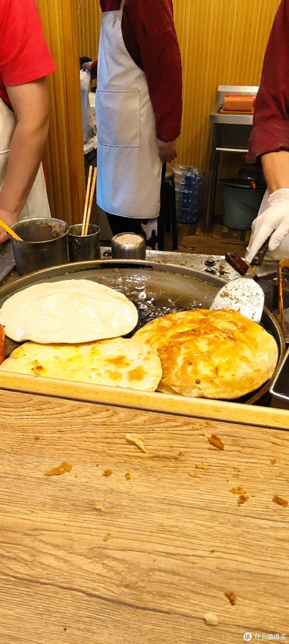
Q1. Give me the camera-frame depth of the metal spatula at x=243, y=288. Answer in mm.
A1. About 1214 millimeters

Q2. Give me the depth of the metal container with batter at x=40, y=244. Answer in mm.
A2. About 1343 millimeters

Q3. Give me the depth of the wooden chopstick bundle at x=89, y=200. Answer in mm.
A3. About 1452 millimeters

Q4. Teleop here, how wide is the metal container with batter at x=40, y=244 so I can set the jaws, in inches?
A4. About 5.6 inches

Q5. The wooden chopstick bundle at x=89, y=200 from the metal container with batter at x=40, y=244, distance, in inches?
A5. About 8.0 inches

